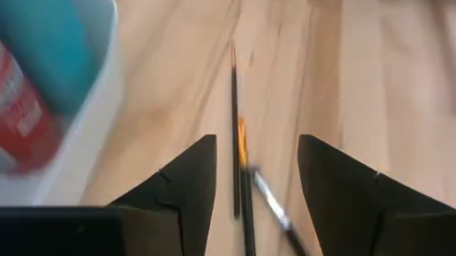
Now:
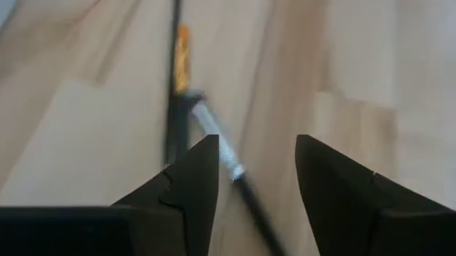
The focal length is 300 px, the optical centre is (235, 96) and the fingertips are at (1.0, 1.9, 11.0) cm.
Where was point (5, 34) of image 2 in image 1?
[119, 119]
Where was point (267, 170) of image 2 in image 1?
[303, 221]
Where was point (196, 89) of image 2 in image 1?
[253, 163]
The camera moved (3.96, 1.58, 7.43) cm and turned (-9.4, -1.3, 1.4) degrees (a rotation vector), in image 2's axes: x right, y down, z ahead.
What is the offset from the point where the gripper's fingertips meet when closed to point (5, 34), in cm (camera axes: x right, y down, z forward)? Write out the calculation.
In image 1: (119, 119)
Lens distortion: small
Corrected for the turn = (119, 119) rotated by (9.4, 1.3, -1.4) degrees = (127, 72)
Parallax in x = 127 − 5 = 122 px
Pixels from centre = 127 − 235 = -108 px
Depth = (focal length × move right − pixels from centre × move ahead) ÷ parallax = (300 × 3.96 − (-108) × 7.43) ÷ 122 = (1188 − (-802.44)) ÷ 122 = 1990.44 ÷ 122 = 16.3 cm
Right of the camera ≈ -12.7 cm
Down from the camera ≈ -3.4 cm
From the fingertips = (right, down, depth) − fingertips = (-12.7, -3.4, 16.3) − (1.0, 1.9, 11.0) = (-13.7, -5.3, 5.3) cm
If I closed now, would that point be between the fingertips? no
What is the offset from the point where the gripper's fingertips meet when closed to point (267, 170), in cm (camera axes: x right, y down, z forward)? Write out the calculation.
In image 1: (303, 221)
Lens distortion: small
Corrected for the turn = (303, 221) rotated by (9.4, 1.3, -1.4) degrees = (309, 165)
Parallax in x = 309 − 267 = 42 px
Pixels from centre = 309 − 235 = 74 px
Depth = (focal length × move right − pixels from centre × move ahead) ÷ parallax = (300 × 3.96 − 74 × 7.43) ÷ 42 = (1188 − 549.82) ÷ 42 = 638.18 ÷ 42 = 15.2 cm
Right of the camera = (x − centre x) × depth ÷ focal length = (267 − 235) × 15.2 ÷ 300 = 1.6 cm
Down from the camera = (y − centre y) × depth ÷ focal length = (170 − 96) × 15.2 ÷ 300 = 3.7 cm
From the fingertips = (right, down, depth) − fingertips = (1.6, 3.7, 15.2) − (1.0, 1.9, 11.0) = (0.6, 1.8, 4.2) cm
If I closed now, would that point be between the fingertips? no
